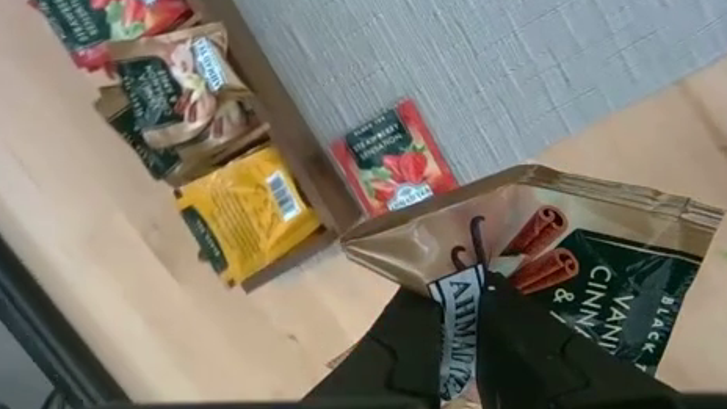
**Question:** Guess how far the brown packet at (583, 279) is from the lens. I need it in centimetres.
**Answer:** 9.7 centimetres

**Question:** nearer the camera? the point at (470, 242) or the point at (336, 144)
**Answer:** the point at (470, 242)

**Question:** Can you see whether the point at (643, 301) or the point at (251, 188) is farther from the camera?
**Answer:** the point at (251, 188)

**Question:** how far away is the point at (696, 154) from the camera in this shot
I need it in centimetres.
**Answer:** 29.6 centimetres

